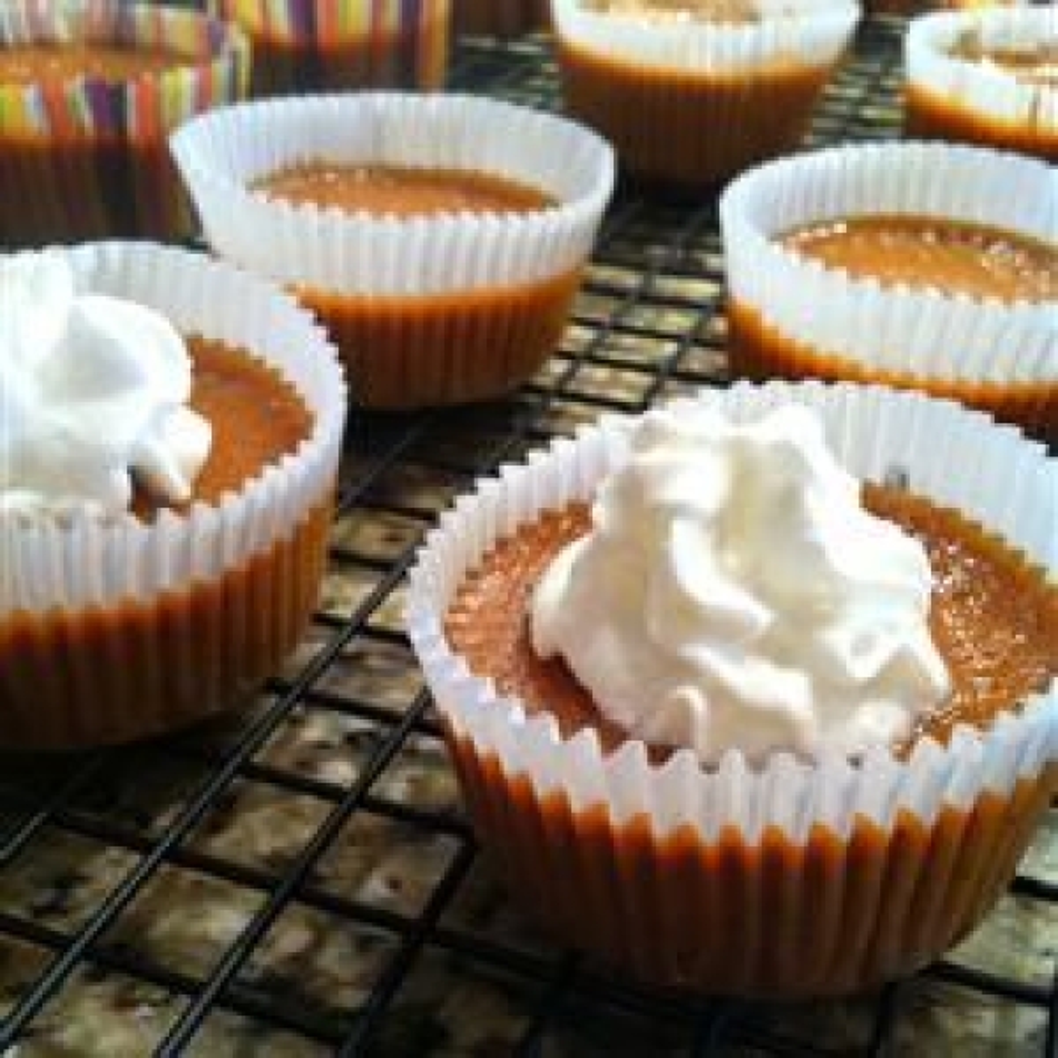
Query: narrower than 3 in, the swirl of whipped cream @ (x=743, y=596)? Write 1 for yes and 0 for no.
Result: 1
Query: Looking at the mini pumpkin pie @ (x=409, y=228), how wide is it? I need it in inches.
Result: 2.4
Query: Would a 1 in slot accommodate the white paper cupcake liner @ (x=783, y=780) widthwise? Write 1 for yes and 0 for no.
Result: 0
Query: How wide do my fingers need to spread to hold the pleated paper liner @ (x=741, y=822)? I need it in inches.
Result: 2.5
